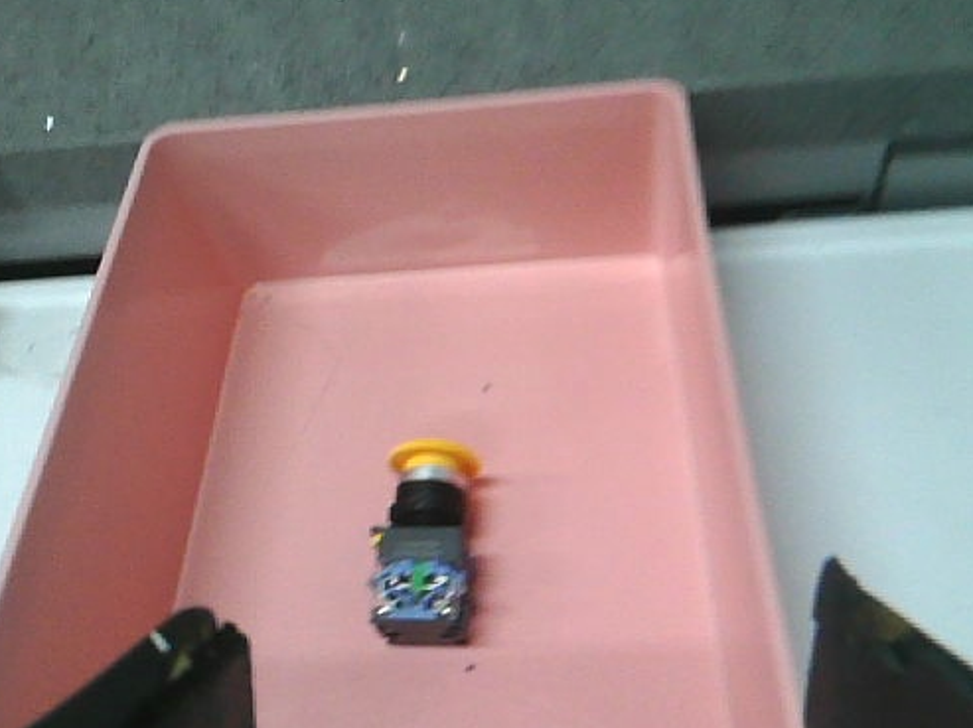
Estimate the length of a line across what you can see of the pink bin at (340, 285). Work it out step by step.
Real size ≈ 23.6 cm
Edges: (8, 554), (753, 488)
Size in the image = sqrt((753 - 8)^2 + (554 - 488)^2) = 748 px
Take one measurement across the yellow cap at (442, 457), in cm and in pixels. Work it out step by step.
Real size ≈ 3.6 cm
Edges: (391, 453), (478, 460)
Size in the image = sqrt((478 - 391)^2 + (460 - 453)^2) = 87 px
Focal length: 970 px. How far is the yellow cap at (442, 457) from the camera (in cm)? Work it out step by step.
Distance from the camera = focal length * real size / size in the image = 970 * 3.6 / 87 = 40.1 cm
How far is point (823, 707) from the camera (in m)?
0.109
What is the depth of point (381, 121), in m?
0.423
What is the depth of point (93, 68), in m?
0.487
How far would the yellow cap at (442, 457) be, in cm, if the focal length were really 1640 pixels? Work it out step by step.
Distance from the camera = focal length * real size / size in the image = 1640 * 3.6 / 87 = 67.9 cm
